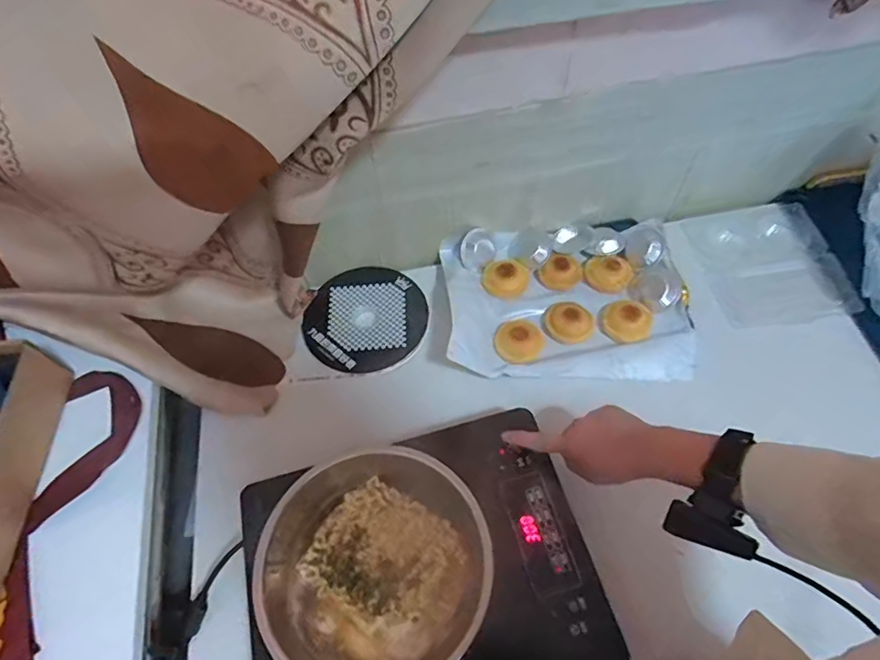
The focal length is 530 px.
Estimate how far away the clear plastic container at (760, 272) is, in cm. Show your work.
Edge pixels: (680, 222), (861, 308)
True size ≈ 29.9 cm
Size in pixels = sqrt((861 - 680)^2 + (308 - 222)^2) = 200 px
Distance from the camera = focal length * true size / size in pixels = 530 * 29.9 / 200 = 79.2 cm
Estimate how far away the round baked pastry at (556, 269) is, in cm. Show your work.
Edge pixels: (536, 272), (582, 272)
True size ≈ 6.9 cm
Size in pixels = 582 - 536 = 46 px
Distance from the camera = focal length * true size / size in pixels = 530 * 6.9 / 46 = 79.5 cm
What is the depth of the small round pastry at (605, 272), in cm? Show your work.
Edge pixels: (583, 273), (634, 273)
True size ≈ 7.6 cm
Size in pixels = 634 - 583 = 51 px
Distance from the camera = focal length * true size / size in pixels = 530 * 7.6 / 51 = 79.0 cm
